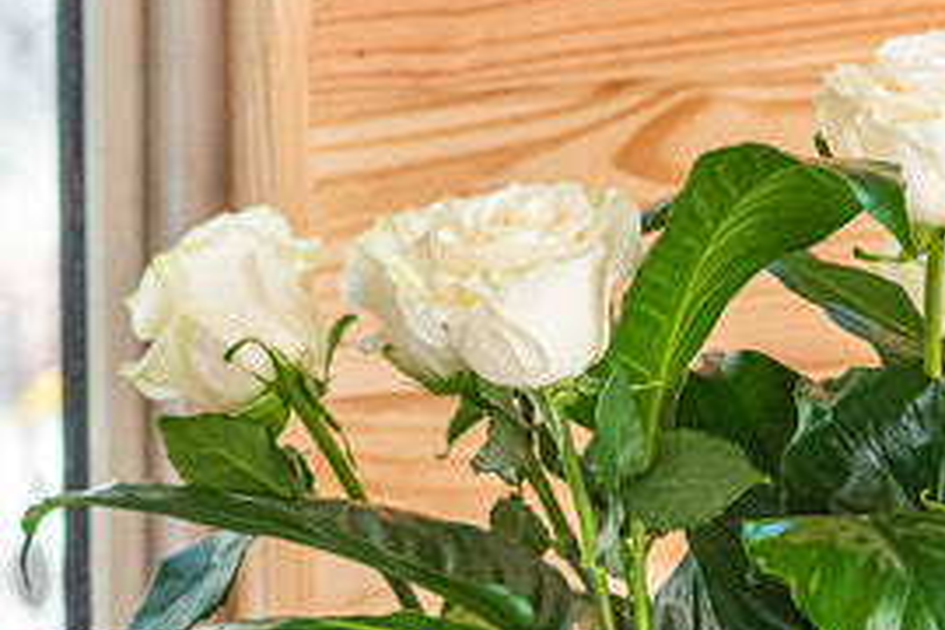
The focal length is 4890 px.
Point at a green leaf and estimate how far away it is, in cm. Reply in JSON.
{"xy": [365, 540], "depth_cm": 159.6}
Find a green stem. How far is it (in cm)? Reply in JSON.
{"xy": [593, 565], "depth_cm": 157.7}
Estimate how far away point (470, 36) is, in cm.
208.9
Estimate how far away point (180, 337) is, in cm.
161.5
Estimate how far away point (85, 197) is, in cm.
207.4
